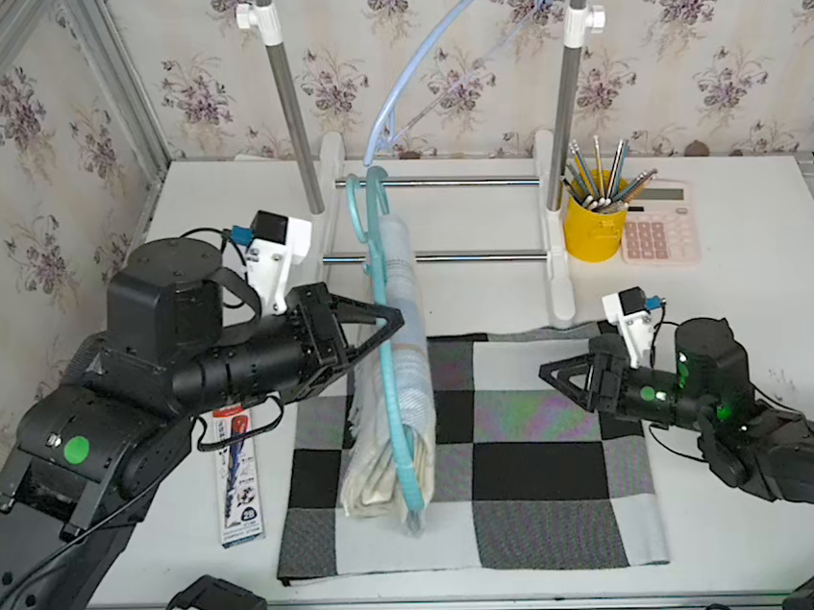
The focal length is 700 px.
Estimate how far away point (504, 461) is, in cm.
87.9
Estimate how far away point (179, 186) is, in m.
1.211
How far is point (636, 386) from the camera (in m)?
0.755
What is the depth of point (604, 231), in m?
1.026
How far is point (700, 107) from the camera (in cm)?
120.8
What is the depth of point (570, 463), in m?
0.880
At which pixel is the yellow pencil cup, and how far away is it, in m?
(589, 235), 1.037 m
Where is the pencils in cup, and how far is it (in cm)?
(596, 187), 106.5 cm
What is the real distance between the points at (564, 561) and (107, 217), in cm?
84.4
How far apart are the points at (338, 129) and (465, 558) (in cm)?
72.1
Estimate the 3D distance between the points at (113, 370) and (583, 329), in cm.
68.3
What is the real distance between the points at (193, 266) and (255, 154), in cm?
84.9
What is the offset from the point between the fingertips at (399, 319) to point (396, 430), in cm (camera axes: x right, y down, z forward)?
0.1, 8.6, -3.1
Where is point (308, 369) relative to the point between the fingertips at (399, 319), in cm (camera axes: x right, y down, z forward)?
-5.9, 2.5, -8.2
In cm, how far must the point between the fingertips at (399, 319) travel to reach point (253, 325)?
13.0
